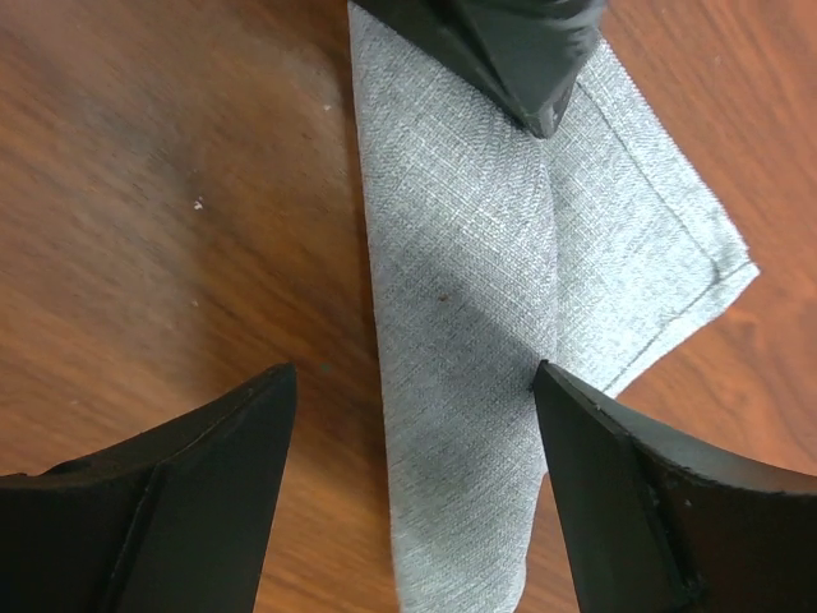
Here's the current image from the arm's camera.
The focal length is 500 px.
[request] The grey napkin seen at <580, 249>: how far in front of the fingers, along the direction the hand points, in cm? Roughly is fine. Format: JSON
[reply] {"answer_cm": 5}
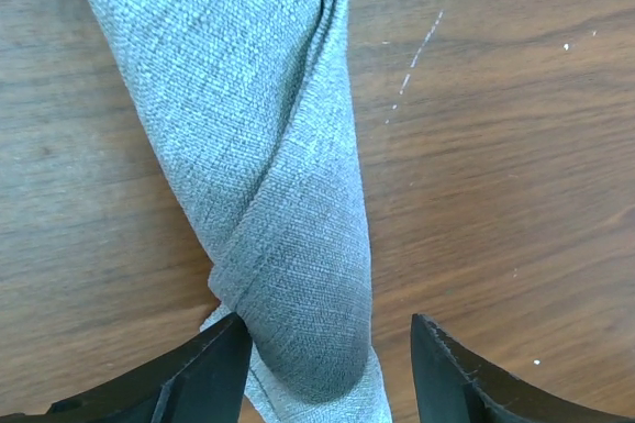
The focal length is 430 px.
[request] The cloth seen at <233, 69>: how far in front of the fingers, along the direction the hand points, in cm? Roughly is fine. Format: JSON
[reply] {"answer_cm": 2}
